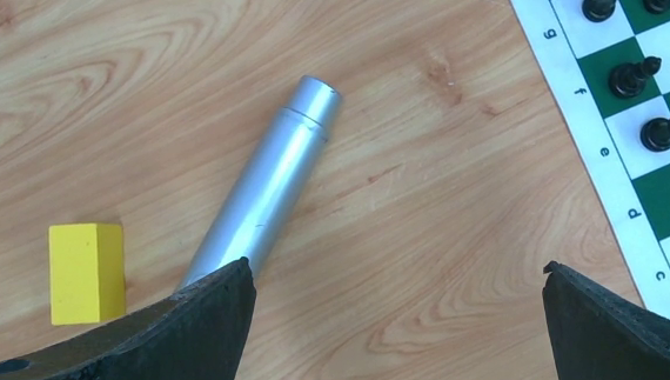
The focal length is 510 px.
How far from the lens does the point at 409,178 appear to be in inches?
10.97

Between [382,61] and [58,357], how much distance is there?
0.236 meters

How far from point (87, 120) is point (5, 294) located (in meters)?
0.105

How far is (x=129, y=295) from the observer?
292mm

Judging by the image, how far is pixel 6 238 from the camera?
30.4 centimetres

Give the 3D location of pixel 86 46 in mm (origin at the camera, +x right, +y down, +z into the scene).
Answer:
(-138, -80, 310)

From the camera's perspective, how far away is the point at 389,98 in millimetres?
285

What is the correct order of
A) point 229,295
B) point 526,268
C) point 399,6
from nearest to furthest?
point 229,295, point 526,268, point 399,6

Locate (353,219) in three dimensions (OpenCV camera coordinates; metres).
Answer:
(0.011, 0.016, 0.280)

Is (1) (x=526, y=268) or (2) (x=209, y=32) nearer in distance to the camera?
(1) (x=526, y=268)

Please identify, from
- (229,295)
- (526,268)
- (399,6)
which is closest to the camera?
(229,295)

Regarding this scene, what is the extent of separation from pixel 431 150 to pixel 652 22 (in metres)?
0.145

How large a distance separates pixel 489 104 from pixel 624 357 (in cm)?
20.7

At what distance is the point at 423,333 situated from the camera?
269 millimetres

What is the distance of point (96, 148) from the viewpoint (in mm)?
303

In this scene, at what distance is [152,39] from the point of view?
0.305 metres

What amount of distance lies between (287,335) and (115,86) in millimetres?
169

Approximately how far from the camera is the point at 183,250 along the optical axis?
29.1 cm

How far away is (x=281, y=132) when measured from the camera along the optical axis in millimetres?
261

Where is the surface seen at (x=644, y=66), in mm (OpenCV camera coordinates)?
(155, -63, 239)

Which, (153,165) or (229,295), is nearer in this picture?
(229,295)

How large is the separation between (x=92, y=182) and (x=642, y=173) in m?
0.305

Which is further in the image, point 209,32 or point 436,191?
point 209,32
